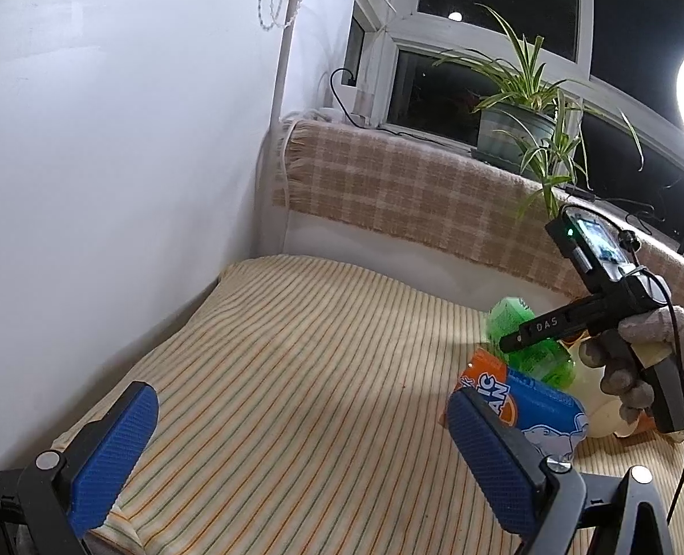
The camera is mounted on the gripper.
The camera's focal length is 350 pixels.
Between the green cup near (509, 315) and the plaid backrest near (412, 195), how far is it?
Answer:
Close to 8.2 in.
What's the difference between how far the plaid backrest near (412, 195) is and how far the green cup near (509, 315) is from the camera?
Answer:
That's about 4.1 in.
What's the distance to point (579, 258) from the camera position?
Answer:
Approximately 9.7 in.
i need the depth for point (42, 366)
Answer:
About 7.9 in.
